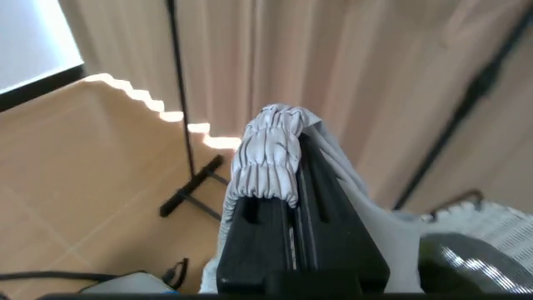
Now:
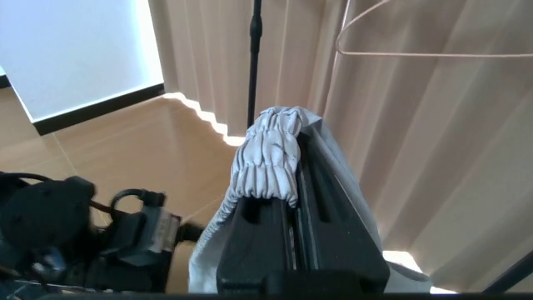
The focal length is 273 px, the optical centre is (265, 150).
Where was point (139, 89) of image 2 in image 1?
[53, 74]
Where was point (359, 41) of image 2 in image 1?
out of view
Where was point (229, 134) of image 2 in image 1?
[166, 110]
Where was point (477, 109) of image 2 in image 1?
[386, 50]
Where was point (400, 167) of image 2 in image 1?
[331, 115]
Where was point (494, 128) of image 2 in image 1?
[400, 66]
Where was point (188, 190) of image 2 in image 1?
[130, 172]
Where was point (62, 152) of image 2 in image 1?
out of view
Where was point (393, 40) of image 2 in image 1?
out of view
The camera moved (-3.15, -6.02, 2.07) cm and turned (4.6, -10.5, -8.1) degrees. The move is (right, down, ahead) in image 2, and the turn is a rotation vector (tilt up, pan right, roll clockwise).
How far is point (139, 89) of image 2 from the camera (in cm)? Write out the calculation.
In image 1: (53, 74)
Lens distortion: small
Without the rotation = (53, 74) rotated by (-4.6, 10.5, 8.1) degrees = (136, 82)
Parallax in y = 82 − 89 = -7 px, too small to triangulate
Estimated depth ≈ 201.8 cm
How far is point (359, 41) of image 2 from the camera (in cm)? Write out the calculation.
In image 1: out of view, so can't triangulate
Estimated depth ≈ 80.3 cm
